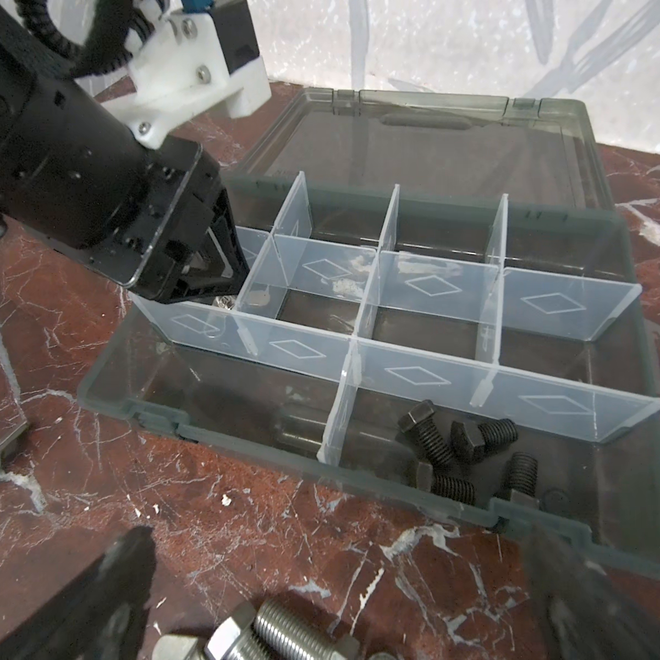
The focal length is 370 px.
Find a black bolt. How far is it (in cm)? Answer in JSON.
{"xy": [445, 482], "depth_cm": 19.7}
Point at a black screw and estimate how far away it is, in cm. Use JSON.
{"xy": [522, 475], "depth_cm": 19.7}
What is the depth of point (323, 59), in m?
0.477
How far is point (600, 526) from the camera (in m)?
0.193
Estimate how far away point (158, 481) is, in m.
0.230
